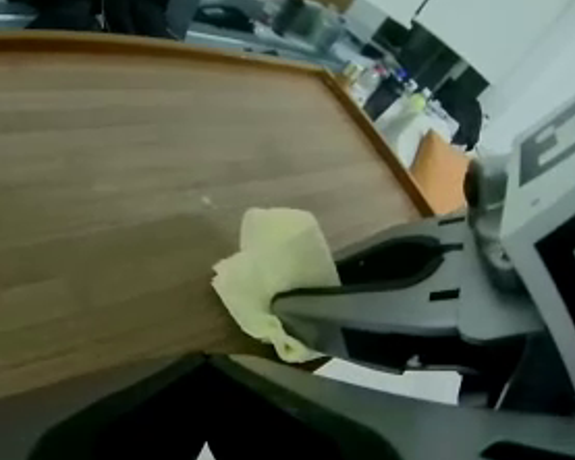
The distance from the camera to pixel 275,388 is eight centimetres.
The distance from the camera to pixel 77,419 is five centimetres.
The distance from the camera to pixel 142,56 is twenty-three centimetres.
